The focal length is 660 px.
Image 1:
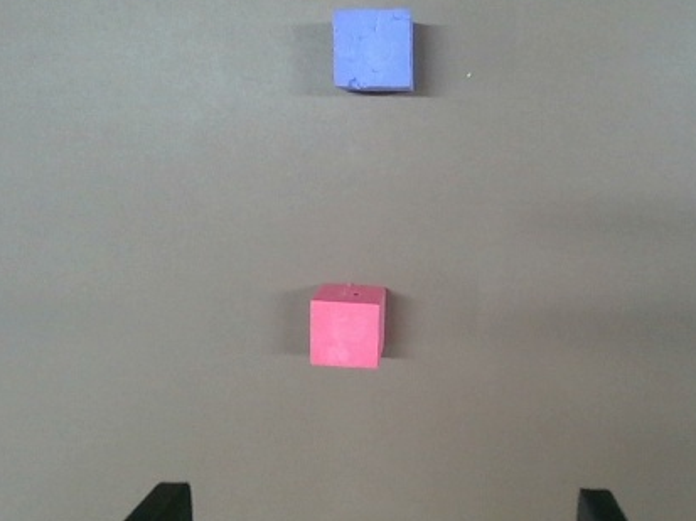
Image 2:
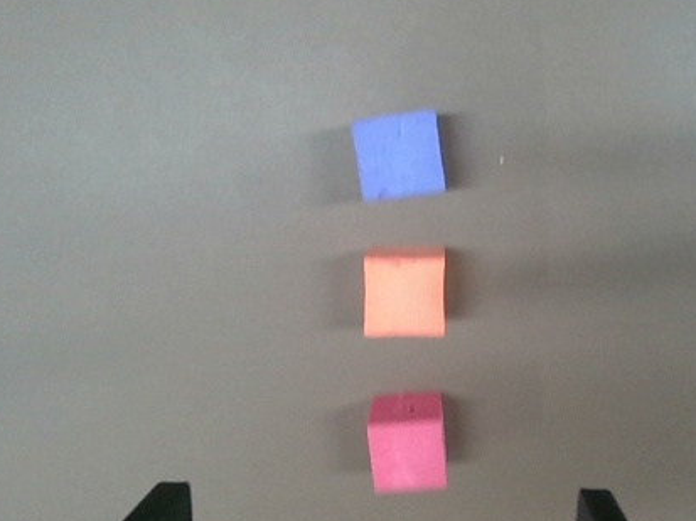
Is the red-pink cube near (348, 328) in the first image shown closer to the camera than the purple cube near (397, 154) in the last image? No
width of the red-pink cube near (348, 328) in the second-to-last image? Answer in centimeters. 6.6
